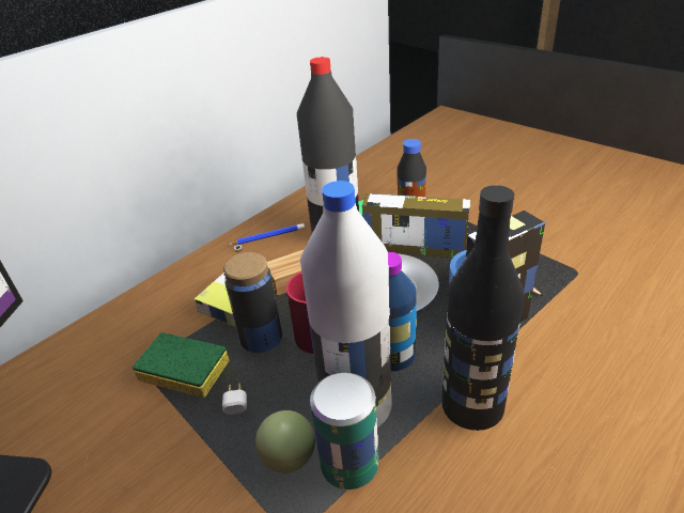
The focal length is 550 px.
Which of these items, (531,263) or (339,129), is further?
(339,129)

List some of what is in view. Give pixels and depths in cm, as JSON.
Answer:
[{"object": "charger", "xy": [234, 401], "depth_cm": 68.1}, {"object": "box", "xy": [418, 223], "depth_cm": 88.7}, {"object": "can", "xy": [345, 430], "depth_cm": 53.2}, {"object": "pencil", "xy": [268, 234], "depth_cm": 99.4}]

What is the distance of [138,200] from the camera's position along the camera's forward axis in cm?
107.0

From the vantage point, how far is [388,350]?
0.61 metres

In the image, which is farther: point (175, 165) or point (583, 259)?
point (175, 165)

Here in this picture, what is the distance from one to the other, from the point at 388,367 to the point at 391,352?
82 mm

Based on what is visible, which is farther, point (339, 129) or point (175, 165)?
point (175, 165)

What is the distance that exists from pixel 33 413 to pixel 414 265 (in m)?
0.58

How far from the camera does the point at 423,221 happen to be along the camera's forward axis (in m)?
0.88

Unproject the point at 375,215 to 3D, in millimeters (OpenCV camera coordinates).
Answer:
(55, -67, 896)

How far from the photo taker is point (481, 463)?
616 millimetres

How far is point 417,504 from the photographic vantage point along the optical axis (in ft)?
1.91

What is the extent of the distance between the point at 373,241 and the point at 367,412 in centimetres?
16.7

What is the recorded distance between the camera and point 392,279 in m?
0.66

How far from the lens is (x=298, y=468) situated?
1.972 ft

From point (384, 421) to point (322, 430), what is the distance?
143 mm

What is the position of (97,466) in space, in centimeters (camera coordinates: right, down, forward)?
(-28.7, 24.7, 64.7)

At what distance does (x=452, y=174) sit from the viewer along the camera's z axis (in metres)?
1.14
